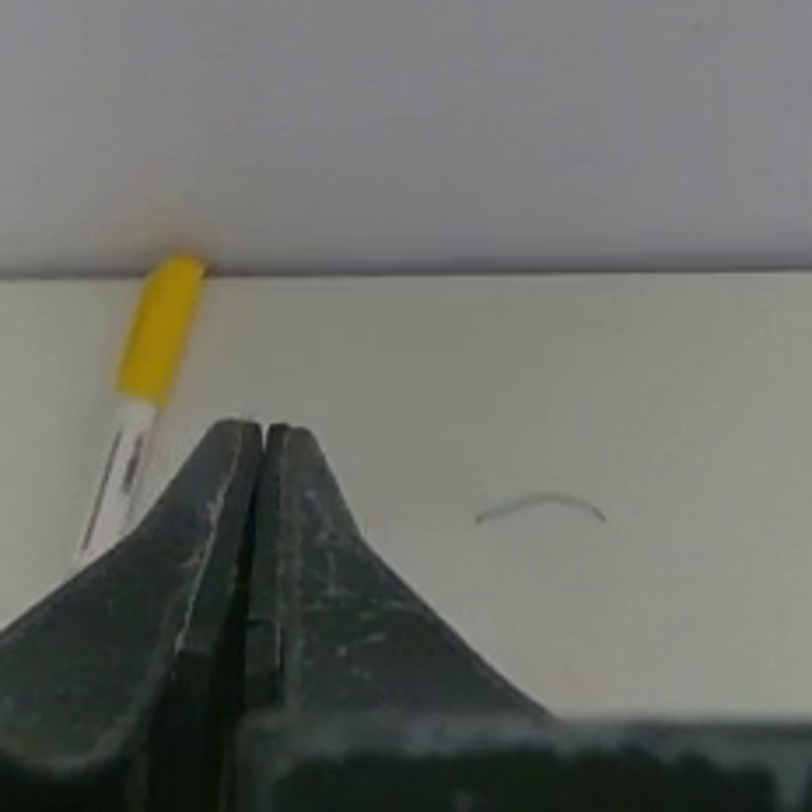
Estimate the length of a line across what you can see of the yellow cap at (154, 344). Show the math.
Real size ≈ 3.9 cm
Edge pixels: (139, 396), (182, 255)
Size in pixels = √((182 - 139)² + (396 - 255)²) = 147 px
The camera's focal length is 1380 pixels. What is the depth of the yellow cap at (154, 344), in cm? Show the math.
Depth = focal length · real size / size in pixels = 1380 · 3.9 / 147 = 36.6 cm
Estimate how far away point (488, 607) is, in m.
0.342
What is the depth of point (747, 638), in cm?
34.8
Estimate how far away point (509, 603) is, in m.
0.343
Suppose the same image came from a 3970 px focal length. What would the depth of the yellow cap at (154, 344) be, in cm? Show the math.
Depth = focal length · real size / size in pixels = 3970 · 3.9 / 147 = 105.3 cm
